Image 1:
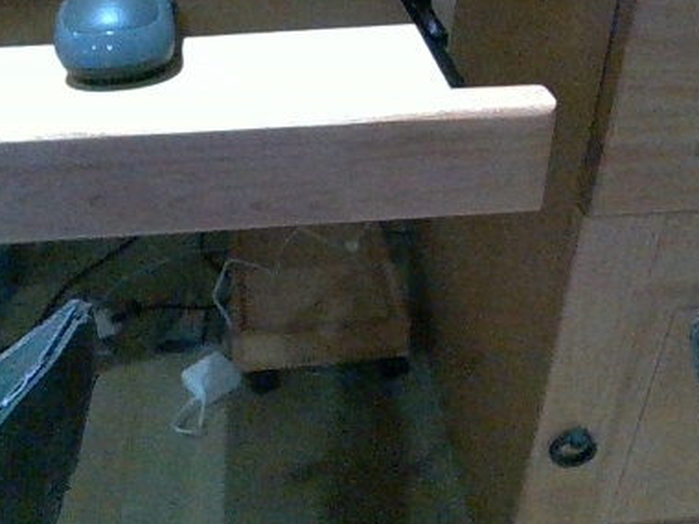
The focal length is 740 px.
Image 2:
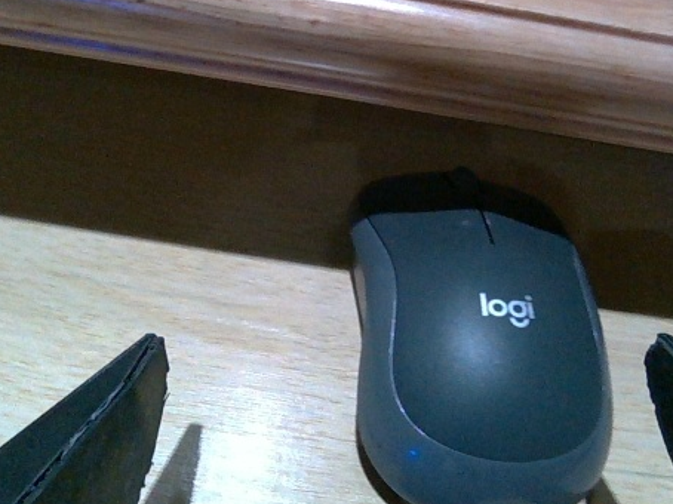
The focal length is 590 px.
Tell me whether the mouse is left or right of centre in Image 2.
right
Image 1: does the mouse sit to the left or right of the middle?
left
